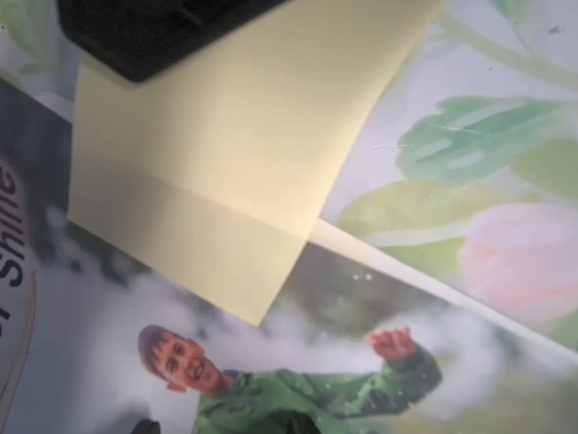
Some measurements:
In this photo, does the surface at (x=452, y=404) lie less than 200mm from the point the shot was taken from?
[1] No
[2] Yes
2
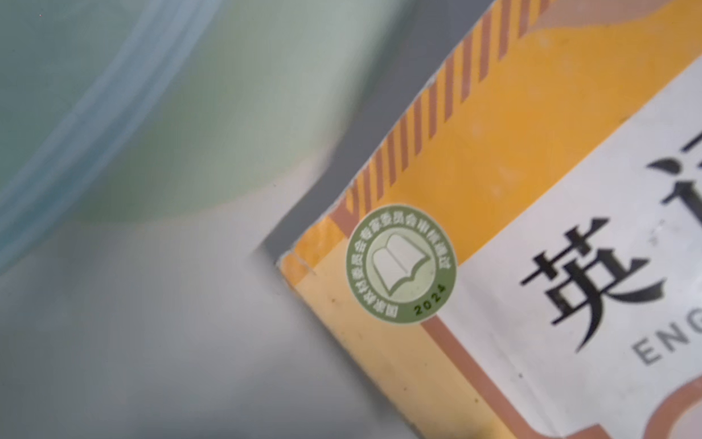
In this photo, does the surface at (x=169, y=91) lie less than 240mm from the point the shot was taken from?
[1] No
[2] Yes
2
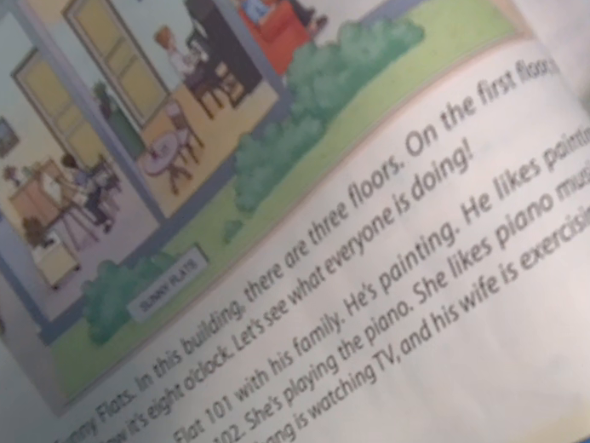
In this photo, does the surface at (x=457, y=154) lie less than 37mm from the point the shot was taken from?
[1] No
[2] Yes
1
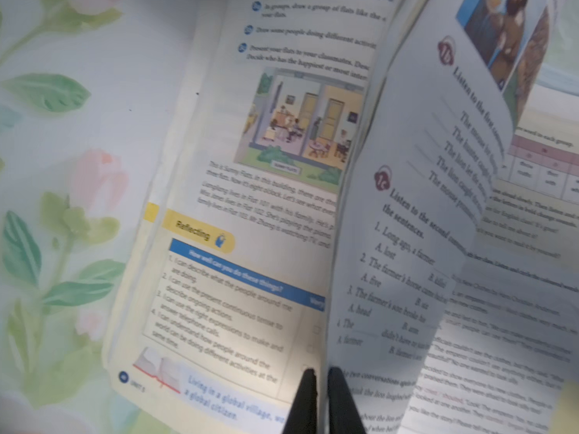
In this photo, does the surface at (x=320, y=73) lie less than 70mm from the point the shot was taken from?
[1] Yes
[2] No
2
